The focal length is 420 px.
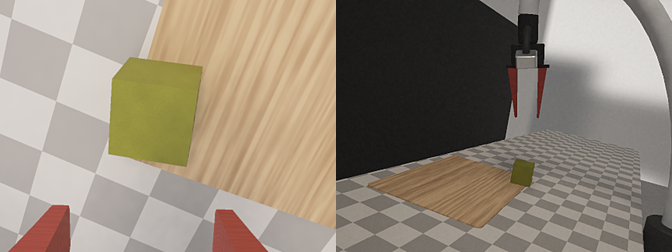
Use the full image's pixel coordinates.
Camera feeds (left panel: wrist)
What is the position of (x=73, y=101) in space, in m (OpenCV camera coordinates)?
(-0.064, -0.017, 0.285)

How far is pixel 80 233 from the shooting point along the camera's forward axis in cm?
33.0

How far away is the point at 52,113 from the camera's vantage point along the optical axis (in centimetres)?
29.0

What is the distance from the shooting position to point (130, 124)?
0.232m

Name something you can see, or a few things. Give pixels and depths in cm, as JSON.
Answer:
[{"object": "block", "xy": [154, 111], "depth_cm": 22.7}]

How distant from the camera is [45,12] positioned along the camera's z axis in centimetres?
26.2

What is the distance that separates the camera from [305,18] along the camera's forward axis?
243 millimetres

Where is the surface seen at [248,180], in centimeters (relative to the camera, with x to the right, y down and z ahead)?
(5.4, 3.7, 28.9)

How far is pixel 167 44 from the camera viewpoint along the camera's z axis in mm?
259

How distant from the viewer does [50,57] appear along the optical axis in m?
0.274

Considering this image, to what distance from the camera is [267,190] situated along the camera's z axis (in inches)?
11.41
